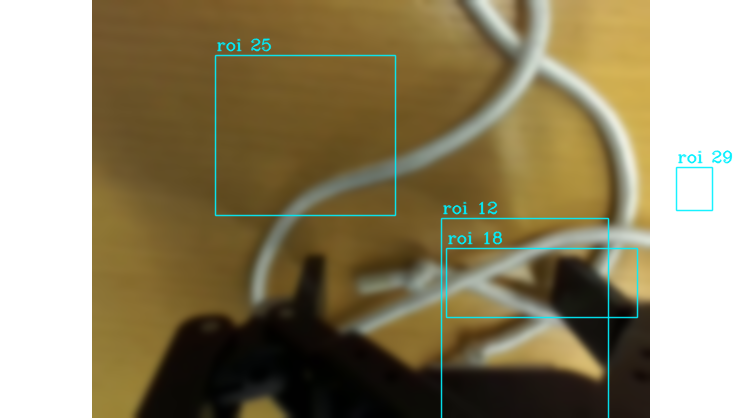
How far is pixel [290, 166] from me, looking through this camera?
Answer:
Depth: 0.158 metres.
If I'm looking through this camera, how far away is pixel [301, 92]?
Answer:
The depth is 0.148 metres.
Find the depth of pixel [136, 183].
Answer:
Maybe 0.162 metres.
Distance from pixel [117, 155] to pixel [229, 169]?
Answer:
They're about 0.043 metres apart.
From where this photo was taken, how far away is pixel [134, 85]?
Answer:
The camera is 0.149 metres from pixel [134, 85].
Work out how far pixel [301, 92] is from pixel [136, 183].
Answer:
Estimated: 0.074 metres.
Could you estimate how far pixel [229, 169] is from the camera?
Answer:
Somewhere near 0.159 metres.
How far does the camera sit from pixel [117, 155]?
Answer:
0.158 metres, roughly.
